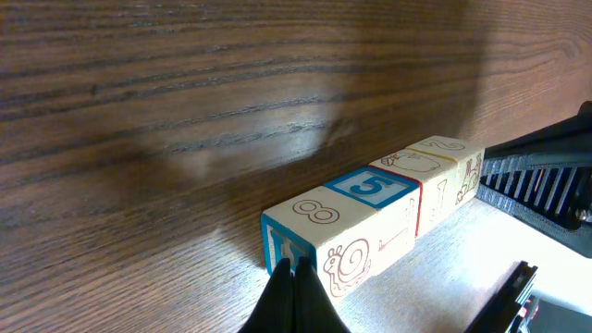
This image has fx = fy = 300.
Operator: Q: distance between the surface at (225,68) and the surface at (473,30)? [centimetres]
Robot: 16.4 cm.
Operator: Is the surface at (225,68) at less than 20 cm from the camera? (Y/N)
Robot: Y.
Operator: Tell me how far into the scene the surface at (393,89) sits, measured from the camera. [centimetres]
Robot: 14.5 cm.
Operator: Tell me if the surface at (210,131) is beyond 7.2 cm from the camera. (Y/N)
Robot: Y.
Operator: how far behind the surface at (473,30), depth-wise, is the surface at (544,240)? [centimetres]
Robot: 37.7 cm.
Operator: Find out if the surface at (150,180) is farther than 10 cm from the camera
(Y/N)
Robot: N.
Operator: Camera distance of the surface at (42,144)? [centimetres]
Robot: 6.8 cm.
